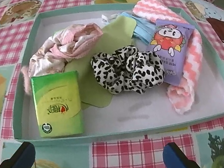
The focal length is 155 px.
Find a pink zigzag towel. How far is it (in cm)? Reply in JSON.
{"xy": [188, 71], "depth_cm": 17.0}
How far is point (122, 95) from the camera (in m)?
0.193
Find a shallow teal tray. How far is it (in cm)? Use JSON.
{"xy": [145, 131], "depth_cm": 15.1}
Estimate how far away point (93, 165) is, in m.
0.157
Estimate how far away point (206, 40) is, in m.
0.209
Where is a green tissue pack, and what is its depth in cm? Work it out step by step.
Pixel: (57, 104)
Opposite edges: (53, 74), (61, 137)
Apparent size = sqrt((61 - 53)^2 + (137 - 74)^2) = 64 px
True size: about 6.4 cm
Distance from the camera = focal length * true size / apparent size = 155 * 6.4 / 64 = 15.5 cm
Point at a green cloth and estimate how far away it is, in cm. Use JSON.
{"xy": [115, 31], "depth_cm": 22.1}
